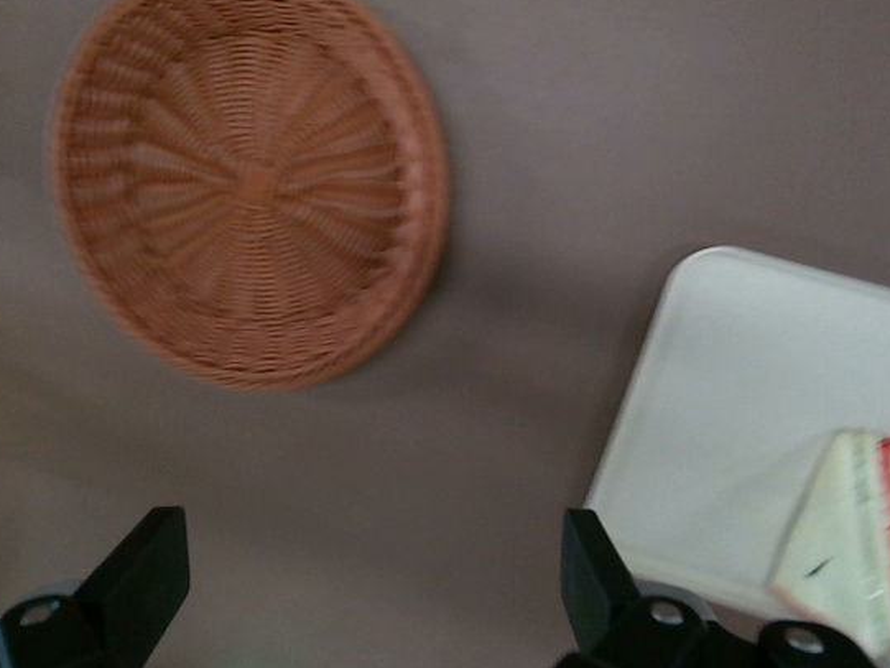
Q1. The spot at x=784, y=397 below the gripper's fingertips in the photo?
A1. No.

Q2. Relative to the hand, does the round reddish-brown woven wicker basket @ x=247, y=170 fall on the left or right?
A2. Easy: left.

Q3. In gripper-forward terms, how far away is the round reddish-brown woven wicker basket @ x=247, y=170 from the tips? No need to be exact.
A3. 0.33 meters forward.

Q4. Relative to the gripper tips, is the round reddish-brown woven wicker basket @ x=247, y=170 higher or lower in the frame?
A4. The round reddish-brown woven wicker basket @ x=247, y=170 is higher in the frame.

